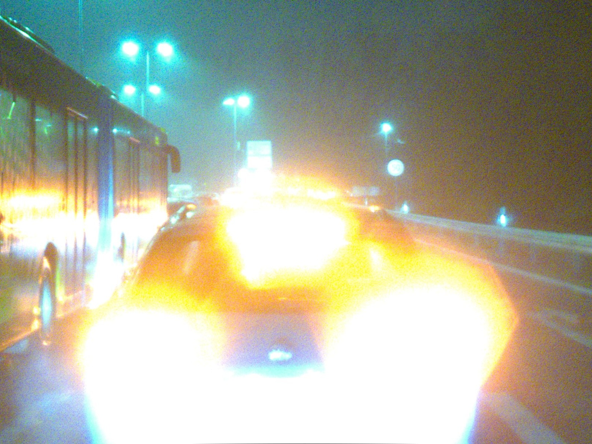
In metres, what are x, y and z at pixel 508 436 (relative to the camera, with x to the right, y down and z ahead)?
(1.36, 1.36, 8.11)

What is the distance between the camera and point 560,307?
17.4 metres

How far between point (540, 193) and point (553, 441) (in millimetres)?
40630

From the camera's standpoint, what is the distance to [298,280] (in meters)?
5.22

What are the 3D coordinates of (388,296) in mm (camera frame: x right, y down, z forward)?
(389, 311, 5323)

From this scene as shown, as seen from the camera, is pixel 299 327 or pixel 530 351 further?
pixel 530 351

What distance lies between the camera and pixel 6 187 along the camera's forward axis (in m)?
9.18

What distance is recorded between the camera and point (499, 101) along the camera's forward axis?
45.6 metres

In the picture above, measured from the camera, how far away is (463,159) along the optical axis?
73.1 meters

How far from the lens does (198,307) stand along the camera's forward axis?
5.28 meters

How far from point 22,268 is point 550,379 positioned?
14.9ft

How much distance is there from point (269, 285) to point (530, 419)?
419 centimetres

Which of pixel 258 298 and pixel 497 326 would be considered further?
pixel 497 326

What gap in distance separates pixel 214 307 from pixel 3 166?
3426 millimetres

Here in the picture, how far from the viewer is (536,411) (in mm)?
9188

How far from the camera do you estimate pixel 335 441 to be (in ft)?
16.7

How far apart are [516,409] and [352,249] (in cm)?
417

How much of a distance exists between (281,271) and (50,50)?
24.5ft

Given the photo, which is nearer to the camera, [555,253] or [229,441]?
[229,441]

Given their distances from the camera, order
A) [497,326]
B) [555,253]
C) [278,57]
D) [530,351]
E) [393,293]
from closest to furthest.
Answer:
[278,57], [393,293], [530,351], [497,326], [555,253]

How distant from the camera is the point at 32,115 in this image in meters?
10.4

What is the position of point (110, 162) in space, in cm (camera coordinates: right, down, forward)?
(-223, -71, 1526)

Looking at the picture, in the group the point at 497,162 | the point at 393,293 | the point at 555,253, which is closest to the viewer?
the point at 393,293
